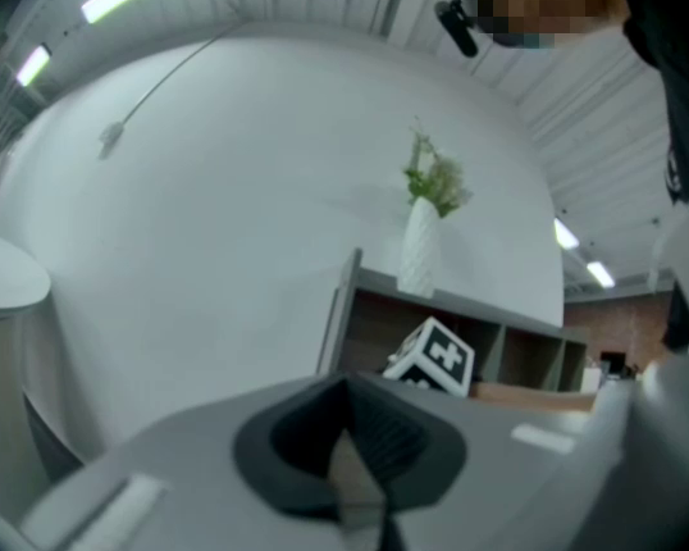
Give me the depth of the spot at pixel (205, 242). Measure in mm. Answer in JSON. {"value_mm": 370}
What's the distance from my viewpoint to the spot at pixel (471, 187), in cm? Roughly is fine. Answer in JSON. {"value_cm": 53}
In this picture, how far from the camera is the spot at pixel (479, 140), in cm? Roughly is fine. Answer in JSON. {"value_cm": 61}
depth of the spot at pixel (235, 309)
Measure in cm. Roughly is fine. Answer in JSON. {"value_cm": 36}
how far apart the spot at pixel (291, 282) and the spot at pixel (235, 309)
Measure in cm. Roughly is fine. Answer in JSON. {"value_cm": 13}
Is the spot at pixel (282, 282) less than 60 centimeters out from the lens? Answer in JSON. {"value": true}
